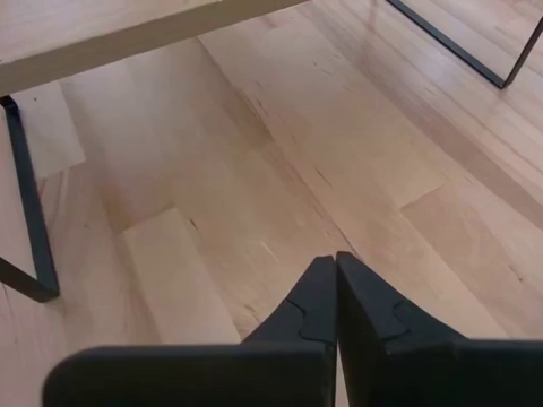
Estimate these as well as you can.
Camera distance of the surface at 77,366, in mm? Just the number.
36
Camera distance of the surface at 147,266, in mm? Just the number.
250
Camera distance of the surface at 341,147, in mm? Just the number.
295
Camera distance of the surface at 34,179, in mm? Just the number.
297
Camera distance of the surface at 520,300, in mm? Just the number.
218
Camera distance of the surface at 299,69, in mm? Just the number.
351
